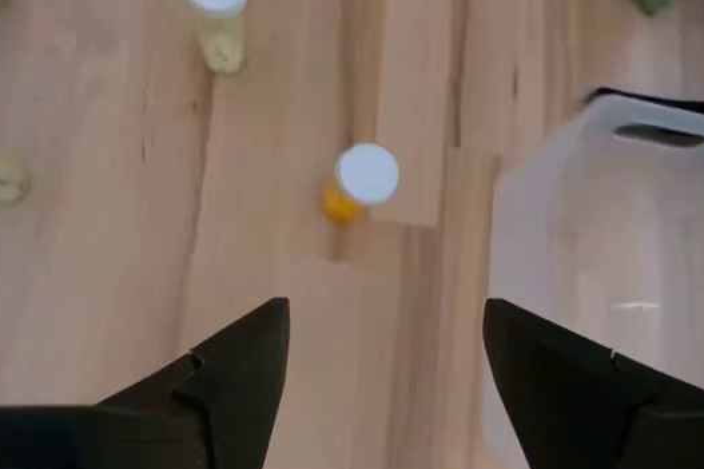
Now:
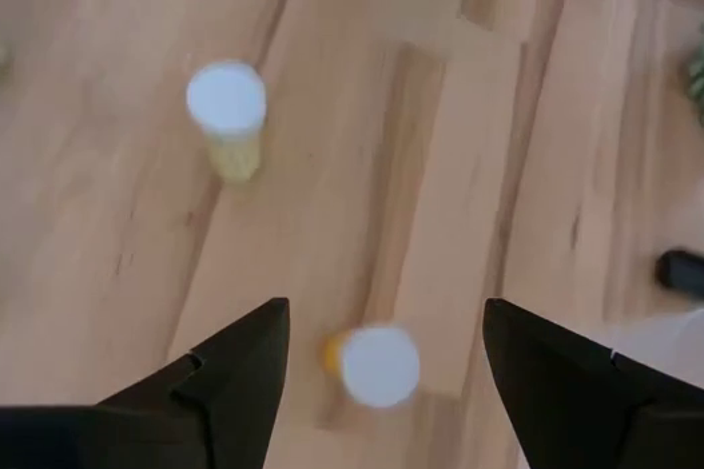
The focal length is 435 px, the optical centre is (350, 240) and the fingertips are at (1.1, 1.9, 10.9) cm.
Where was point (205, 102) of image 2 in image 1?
out of view
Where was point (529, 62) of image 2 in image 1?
out of view
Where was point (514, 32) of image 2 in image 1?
out of view
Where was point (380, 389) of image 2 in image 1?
[370, 183]
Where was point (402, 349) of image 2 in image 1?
[385, 159]
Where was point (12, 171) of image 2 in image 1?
[35, 82]
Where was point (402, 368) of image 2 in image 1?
[385, 171]
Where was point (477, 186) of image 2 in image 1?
[429, 50]
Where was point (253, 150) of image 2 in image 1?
[238, 38]
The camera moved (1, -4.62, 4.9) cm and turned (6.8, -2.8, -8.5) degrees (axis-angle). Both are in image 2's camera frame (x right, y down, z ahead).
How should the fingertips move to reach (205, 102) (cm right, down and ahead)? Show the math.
Match in image 1: out of view, so can't triangulate
Estimated depth ~ 14.9 cm
Right of the camera = (x - centre x) * depth / focal length = (205 - 350) * 14.9 / 435 = -5.0 cm
Down from the camera = (y - centre y) * depth / focal length = (102 - 240) * 14.9 / 435 = -4.7 cm
From the fingertips = (right, down, depth) - fingertips = (-5.0, -4.7, 14.9) - (1.1, 1.9, 10.9) = (-6.1, -6.6, 4.0) cm
Would closing now pinch that exact spot? no
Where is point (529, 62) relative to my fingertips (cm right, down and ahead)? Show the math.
Match in image 1: out of view, so can't triangulate
Estimated depth ~ 26.0 cm
Right of the camera ~ 10.8 cm
Down from the camera ~ -10.8 cm
From the fingertips = (right, down, depth) - fingertips = (10.8, -10.8, 26.0) - (1.1, 1.9, 10.9) = (9.7, -12.7, 15.1) cm
Would closing now pinch that exact spot? no
